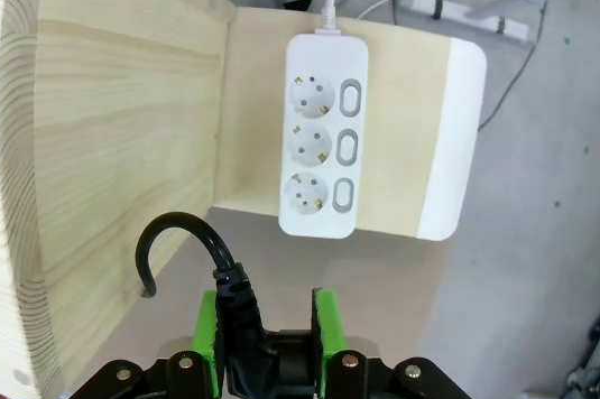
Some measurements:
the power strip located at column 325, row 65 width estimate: 2.6 in
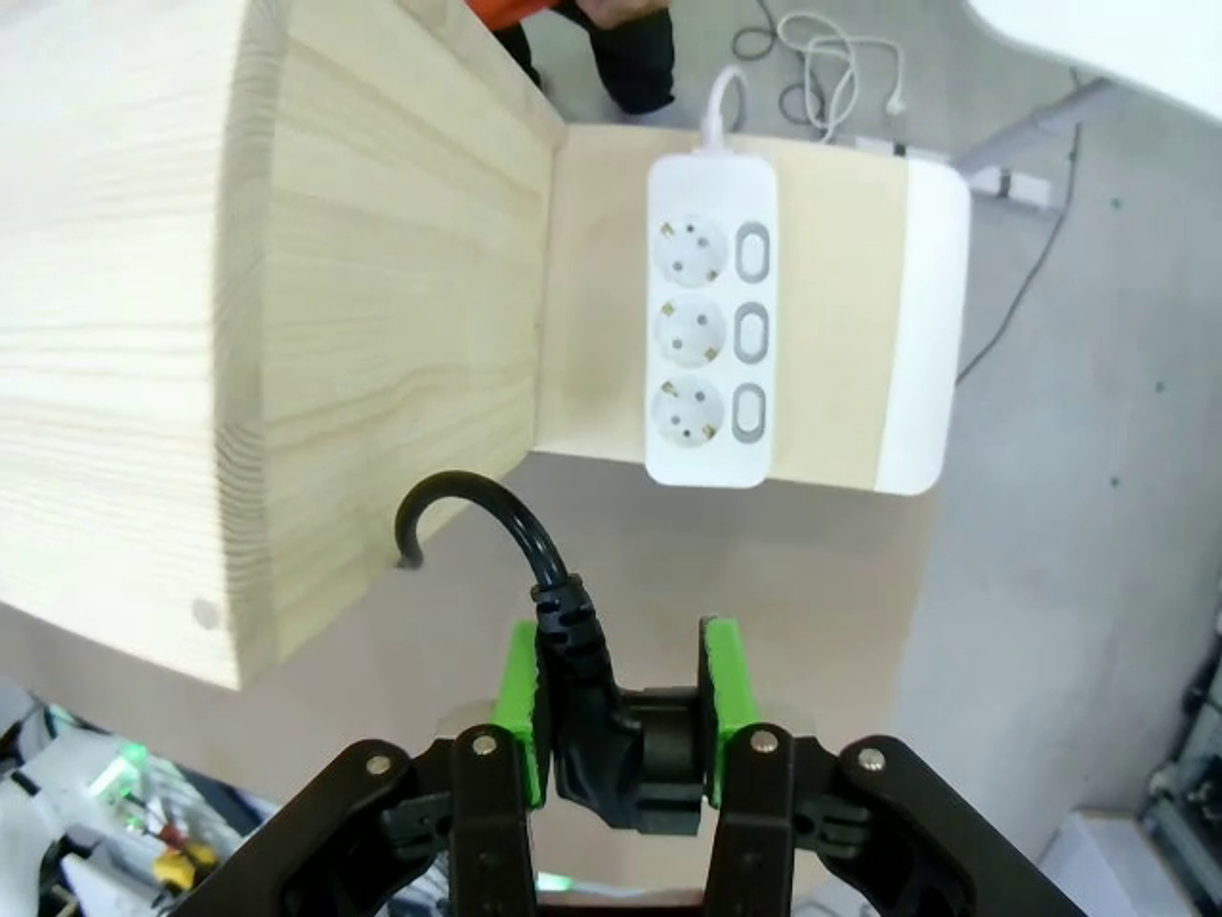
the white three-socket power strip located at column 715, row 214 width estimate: 2.7 in
